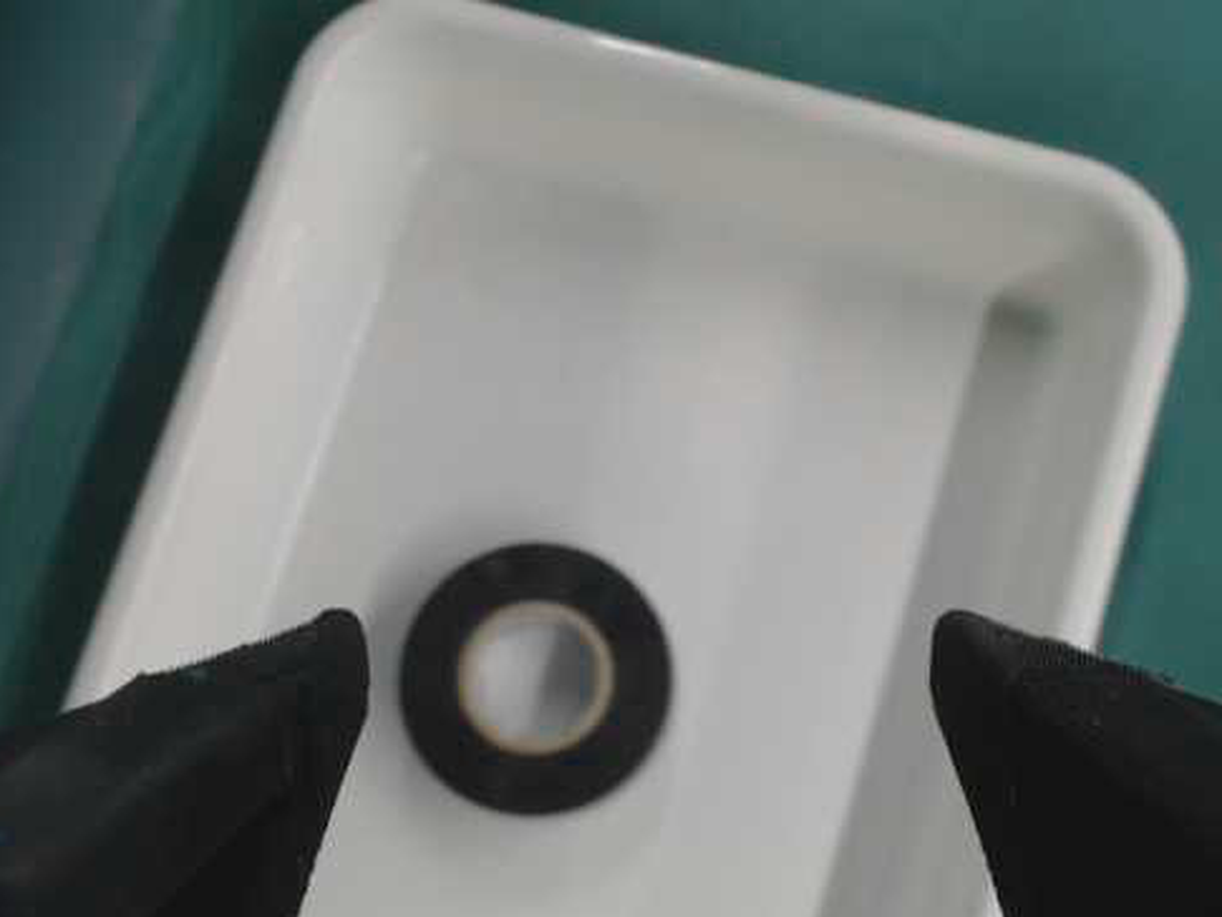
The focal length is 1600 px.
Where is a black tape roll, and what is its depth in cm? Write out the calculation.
Pixel: (505, 779)
Edges: (401, 678), (668, 678)
Apparent size = 668 - 401 = 267 px
Physical size ≈ 6.5 cm
Depth = focal length * physical size / apparent size = 1600 * 6.5 / 267 = 39.0 cm
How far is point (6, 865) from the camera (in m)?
0.10
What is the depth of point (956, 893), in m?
0.37
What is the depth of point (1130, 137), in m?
0.43
